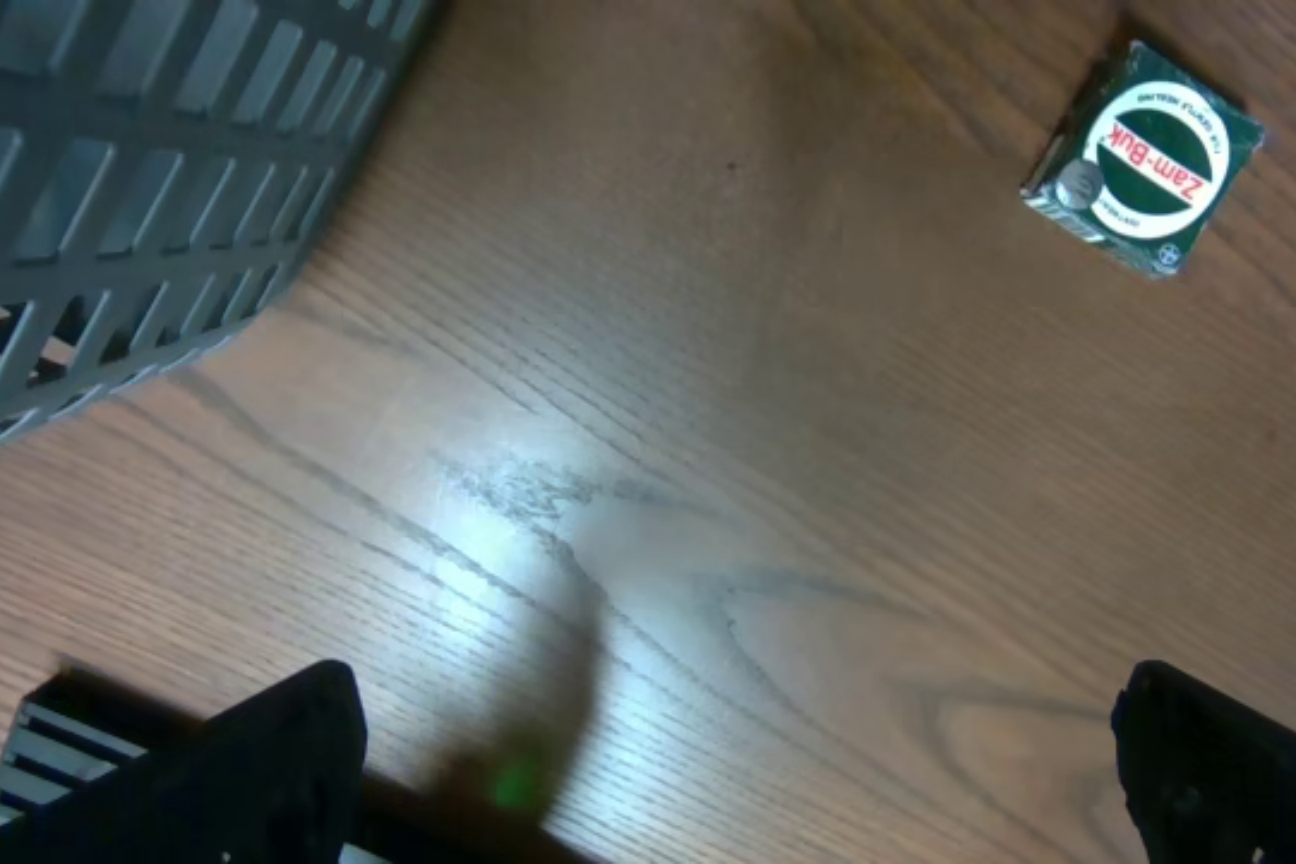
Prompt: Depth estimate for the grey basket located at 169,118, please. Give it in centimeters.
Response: approximately 16.0 centimeters

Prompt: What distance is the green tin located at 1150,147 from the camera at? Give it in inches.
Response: approximately 11.3 inches

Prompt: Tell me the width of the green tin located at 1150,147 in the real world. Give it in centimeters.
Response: approximately 6.5 centimeters

